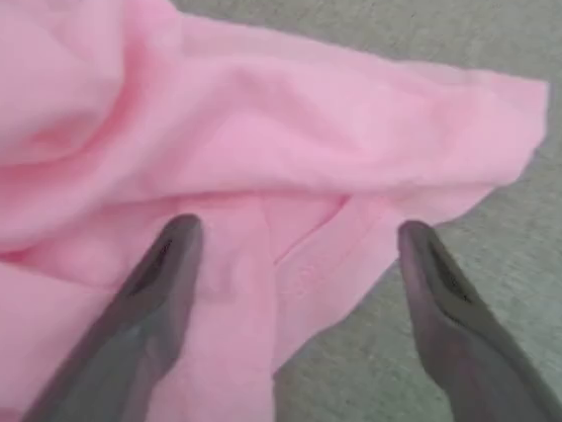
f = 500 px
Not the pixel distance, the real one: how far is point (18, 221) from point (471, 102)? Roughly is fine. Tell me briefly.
Roughly 11 centimetres.

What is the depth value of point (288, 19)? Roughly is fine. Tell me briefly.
Looks like 15 centimetres.

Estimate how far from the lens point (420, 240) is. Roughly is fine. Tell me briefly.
About 10 centimetres.

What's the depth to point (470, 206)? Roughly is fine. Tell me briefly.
13 centimetres.

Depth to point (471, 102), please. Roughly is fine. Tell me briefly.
Approximately 13 centimetres.

